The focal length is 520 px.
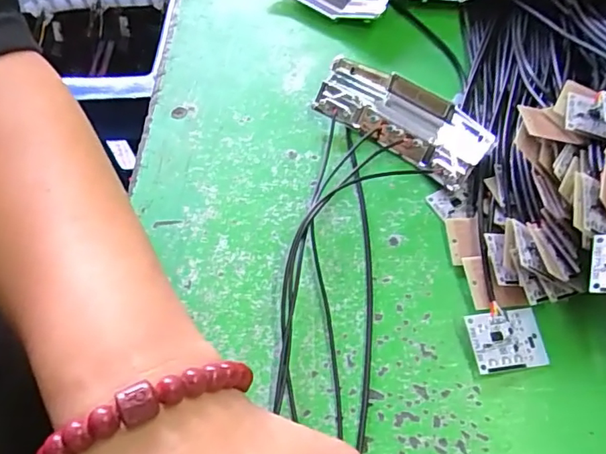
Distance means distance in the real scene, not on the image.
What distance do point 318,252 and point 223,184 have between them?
68 millimetres

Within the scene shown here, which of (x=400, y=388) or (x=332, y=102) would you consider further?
(x=332, y=102)

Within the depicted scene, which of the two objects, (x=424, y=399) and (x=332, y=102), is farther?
(x=332, y=102)

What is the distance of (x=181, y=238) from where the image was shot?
26.9 centimetres

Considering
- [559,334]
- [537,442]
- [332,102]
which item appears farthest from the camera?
[332,102]

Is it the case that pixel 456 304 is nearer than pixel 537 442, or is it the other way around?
pixel 537 442

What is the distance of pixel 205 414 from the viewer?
148 millimetres

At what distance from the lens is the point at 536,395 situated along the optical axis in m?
0.216

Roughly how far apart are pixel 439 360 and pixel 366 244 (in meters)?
0.066

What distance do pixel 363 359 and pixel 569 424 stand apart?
8.6cm

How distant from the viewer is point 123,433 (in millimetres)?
138

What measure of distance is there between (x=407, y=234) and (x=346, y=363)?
7.3cm

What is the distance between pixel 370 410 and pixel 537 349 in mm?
77

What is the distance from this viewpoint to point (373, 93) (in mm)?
294

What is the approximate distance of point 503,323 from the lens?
22.7cm

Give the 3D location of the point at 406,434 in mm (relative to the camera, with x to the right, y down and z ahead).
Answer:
(42, 84, 211)

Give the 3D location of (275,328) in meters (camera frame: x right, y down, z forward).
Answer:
(-0.013, 0.047, 0.240)

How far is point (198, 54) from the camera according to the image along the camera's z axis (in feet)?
1.133

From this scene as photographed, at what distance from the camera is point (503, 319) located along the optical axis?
0.747 feet

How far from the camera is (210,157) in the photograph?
29.7 cm

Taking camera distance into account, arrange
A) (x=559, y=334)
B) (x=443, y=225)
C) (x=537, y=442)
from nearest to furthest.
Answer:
(x=537, y=442)
(x=559, y=334)
(x=443, y=225)

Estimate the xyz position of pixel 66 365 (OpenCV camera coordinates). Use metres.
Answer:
(-0.067, 0.039, 0.147)
